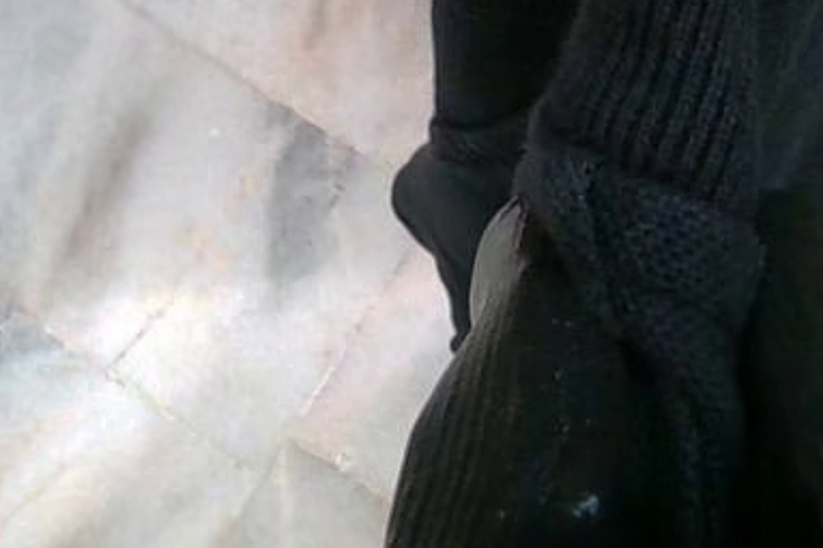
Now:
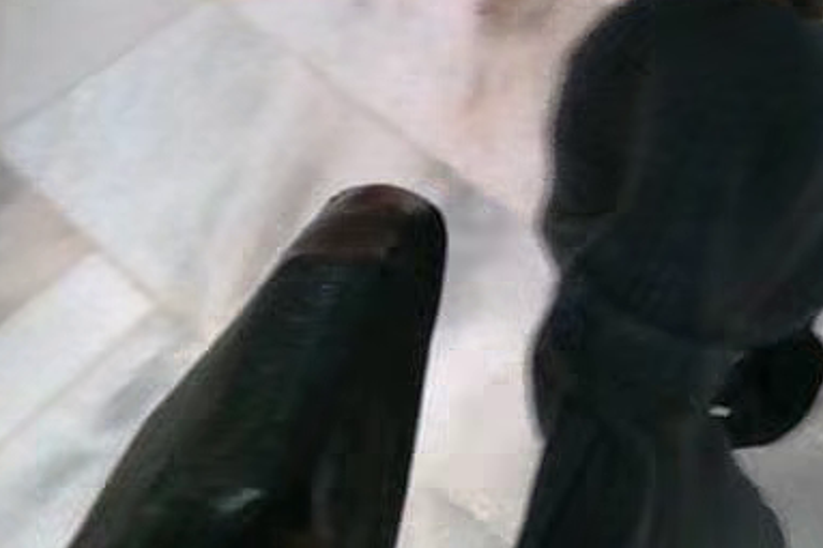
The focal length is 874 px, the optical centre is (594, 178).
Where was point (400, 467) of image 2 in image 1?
on the gripper
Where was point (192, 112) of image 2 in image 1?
out of view
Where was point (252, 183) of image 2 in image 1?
[71, 135]
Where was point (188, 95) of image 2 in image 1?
out of view
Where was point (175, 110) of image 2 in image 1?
out of view
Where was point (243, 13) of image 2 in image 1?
out of view
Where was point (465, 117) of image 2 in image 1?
[305, 54]
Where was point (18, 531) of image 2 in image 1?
out of view
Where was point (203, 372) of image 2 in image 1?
on the gripper
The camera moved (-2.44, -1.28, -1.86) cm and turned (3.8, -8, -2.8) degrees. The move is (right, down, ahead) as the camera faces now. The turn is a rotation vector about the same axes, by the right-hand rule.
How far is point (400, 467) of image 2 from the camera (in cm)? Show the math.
Match in image 1: it moves with the camera, so can't triangulate
Estimated depth ≈ 8.2 cm
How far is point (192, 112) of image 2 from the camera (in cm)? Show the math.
Match in image 1: out of view, so can't triangulate
Estimated depth ≈ 105.2 cm
